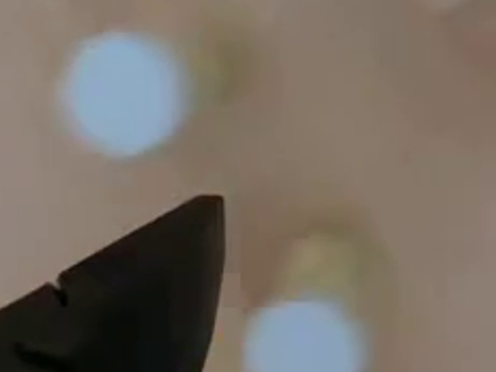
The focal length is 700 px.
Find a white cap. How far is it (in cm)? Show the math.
Position in the image: (308, 338)
Opposite edges: (245, 353), (366, 353)
Size in pixels = 366 - 245 = 121 px
True size: about 2.6 cm
Depth = focal length * true size / size in pixels = 700 * 2.6 / 121 = 15.0 cm
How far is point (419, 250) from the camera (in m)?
0.209
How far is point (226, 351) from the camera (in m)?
0.218
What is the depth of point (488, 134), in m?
0.202
